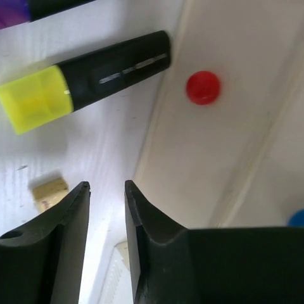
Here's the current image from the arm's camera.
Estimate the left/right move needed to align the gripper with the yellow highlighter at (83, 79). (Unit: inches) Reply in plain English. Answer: I need to move sideways to line up with the yellow highlighter at (83, 79), and the move is 0.5 inches left.
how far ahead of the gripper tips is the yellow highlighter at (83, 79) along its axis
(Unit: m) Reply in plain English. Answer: The remaining forward travel before the fingers are even with the yellow highlighter at (83, 79) is 0.032 metres.
